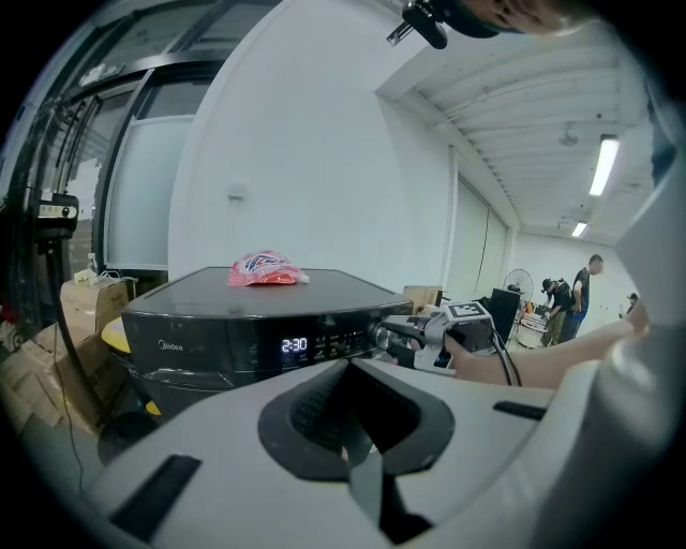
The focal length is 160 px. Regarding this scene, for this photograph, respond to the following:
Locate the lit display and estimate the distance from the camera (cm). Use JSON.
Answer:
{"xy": [294, 344], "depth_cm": 23.6}

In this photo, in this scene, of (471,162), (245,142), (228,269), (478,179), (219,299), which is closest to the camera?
(219,299)

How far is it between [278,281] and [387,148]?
1306mm

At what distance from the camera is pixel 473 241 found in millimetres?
2105

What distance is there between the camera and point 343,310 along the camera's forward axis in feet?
0.897

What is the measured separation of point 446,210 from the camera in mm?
1477

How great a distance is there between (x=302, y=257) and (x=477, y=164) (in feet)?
8.151

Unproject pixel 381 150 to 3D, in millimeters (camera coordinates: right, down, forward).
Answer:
(276, -958, 1028)

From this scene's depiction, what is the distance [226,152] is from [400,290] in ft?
5.174

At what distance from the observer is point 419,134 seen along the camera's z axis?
3.770 ft

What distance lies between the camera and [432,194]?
1.340 metres

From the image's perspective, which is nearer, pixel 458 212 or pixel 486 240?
pixel 458 212

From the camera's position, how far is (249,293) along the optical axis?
0.998 feet

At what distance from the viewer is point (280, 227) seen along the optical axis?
2.868 ft

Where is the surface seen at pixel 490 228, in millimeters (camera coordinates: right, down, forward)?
(2771, -913, 2392)

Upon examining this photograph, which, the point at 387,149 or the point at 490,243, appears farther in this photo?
the point at 490,243

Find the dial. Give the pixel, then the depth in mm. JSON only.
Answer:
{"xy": [384, 336], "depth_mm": 303}

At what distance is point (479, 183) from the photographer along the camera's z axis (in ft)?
5.965

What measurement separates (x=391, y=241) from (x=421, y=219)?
415 mm
